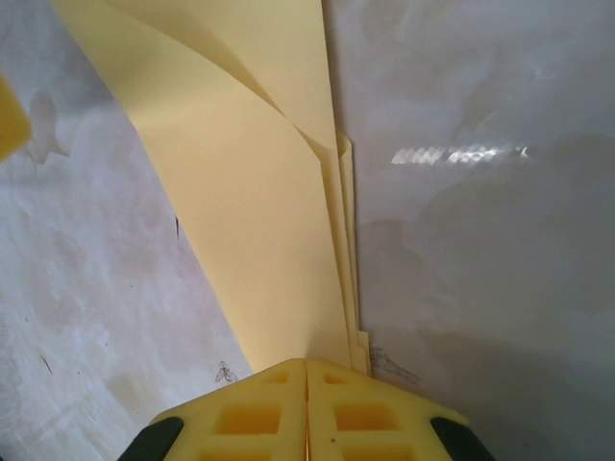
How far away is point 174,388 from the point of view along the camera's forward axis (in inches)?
5.33

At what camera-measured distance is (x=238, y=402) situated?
0.07 meters

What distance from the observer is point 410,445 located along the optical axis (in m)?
0.06

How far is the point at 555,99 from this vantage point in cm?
5.5

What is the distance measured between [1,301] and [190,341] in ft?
0.65

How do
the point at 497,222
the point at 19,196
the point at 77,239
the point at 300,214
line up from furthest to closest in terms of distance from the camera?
the point at 19,196 → the point at 77,239 → the point at 300,214 → the point at 497,222

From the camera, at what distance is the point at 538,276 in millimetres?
61

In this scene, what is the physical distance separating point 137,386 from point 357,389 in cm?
11.6

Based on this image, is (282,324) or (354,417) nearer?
(354,417)

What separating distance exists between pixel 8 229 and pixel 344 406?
221 millimetres

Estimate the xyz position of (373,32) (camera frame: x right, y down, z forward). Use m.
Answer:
(0.012, -0.037, 0.068)

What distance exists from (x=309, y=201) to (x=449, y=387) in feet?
0.15

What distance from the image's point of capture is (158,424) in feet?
0.20

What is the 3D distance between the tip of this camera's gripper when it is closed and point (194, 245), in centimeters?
4.9

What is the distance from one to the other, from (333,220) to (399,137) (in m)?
0.02

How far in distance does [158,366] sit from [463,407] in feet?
0.36

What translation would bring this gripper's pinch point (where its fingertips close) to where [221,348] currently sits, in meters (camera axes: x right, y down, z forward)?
(-0.027, -0.001, 0.021)

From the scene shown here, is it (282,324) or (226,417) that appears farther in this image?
(282,324)

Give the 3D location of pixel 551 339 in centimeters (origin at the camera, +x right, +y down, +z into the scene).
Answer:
(4.0, 1.7, 6.2)

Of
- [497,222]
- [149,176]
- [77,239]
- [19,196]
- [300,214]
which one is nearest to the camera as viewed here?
[497,222]

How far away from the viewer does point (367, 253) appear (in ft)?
0.26

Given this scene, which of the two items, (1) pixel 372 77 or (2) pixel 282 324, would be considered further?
(2) pixel 282 324

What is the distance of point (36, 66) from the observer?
0.478 feet

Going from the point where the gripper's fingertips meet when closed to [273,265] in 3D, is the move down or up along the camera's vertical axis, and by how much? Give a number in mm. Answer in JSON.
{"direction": "up", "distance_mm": 28}

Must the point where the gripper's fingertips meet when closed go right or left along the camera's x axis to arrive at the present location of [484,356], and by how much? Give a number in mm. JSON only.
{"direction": "right", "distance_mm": 32}

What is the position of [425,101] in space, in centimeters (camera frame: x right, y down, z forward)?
(2.0, -2.3, 6.6)

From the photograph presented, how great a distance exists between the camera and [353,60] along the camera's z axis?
0.07m
